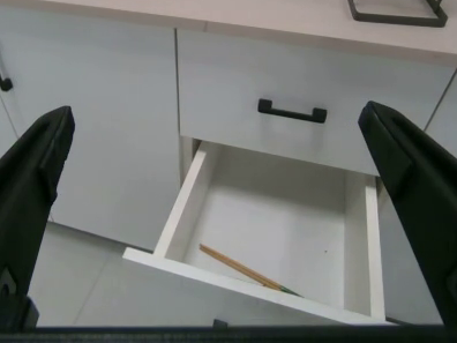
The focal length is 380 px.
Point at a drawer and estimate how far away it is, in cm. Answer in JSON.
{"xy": [282, 211], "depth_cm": 77.9}
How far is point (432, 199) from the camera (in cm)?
9.4
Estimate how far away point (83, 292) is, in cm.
99.4
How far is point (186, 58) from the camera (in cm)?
58.1
